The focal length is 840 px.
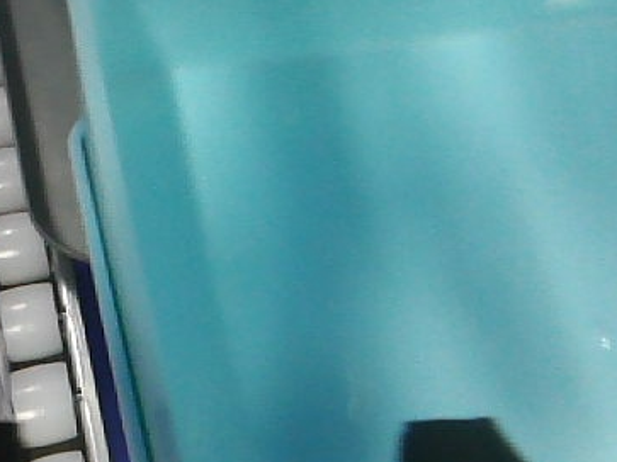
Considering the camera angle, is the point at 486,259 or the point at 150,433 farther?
the point at 486,259

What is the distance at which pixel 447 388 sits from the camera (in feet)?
0.80

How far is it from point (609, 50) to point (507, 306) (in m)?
0.10

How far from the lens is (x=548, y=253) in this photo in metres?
0.26

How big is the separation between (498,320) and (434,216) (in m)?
0.04

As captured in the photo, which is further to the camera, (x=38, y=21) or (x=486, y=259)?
(x=38, y=21)

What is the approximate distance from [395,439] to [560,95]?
11.8 cm

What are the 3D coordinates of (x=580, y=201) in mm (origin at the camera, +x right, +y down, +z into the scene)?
(79, -9, 262)

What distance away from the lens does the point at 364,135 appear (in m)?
0.26

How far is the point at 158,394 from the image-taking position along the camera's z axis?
0.515 feet

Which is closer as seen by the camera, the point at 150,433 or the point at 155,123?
the point at 150,433

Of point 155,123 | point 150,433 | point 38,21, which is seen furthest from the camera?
point 38,21

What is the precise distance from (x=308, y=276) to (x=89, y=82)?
101 mm

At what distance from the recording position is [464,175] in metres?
0.25

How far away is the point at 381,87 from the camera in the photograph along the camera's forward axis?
0.27 metres

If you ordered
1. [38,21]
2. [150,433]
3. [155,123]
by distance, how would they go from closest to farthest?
1. [150,433]
2. [155,123]
3. [38,21]

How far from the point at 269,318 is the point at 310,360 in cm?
1.7

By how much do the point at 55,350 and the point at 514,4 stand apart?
0.709ft

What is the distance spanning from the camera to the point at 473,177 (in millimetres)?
254

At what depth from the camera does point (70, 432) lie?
1.065 ft

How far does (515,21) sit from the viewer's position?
276 millimetres

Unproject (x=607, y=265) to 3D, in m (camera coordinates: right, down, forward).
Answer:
(0.087, 0.010, 0.261)

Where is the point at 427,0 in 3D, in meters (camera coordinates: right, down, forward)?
(0.035, -0.069, 0.259)
